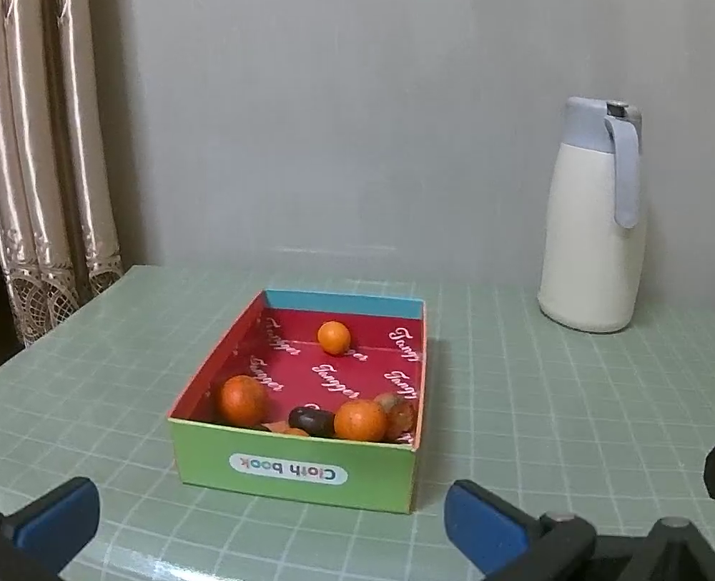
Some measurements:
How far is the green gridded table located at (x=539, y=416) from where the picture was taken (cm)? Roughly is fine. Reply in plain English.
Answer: Roughly 43 centimetres from the viewpoint.
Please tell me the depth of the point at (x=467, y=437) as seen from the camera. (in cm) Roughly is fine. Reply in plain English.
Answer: It's roughly 41 centimetres from the lens.
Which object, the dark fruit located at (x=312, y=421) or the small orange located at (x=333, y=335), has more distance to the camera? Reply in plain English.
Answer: It's the small orange.
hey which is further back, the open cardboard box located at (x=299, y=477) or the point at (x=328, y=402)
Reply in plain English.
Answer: I think the point at (x=328, y=402).
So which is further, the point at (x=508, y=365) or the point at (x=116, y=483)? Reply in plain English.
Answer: The point at (x=508, y=365) is farther.
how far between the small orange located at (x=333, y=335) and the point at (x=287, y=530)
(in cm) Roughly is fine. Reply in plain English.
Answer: Roughly 23 centimetres in a straight line.
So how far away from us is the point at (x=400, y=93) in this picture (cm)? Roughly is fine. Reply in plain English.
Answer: Close to 68 centimetres.
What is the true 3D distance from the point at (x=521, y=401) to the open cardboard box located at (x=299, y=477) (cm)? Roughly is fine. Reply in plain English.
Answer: Somewhere around 23 centimetres.
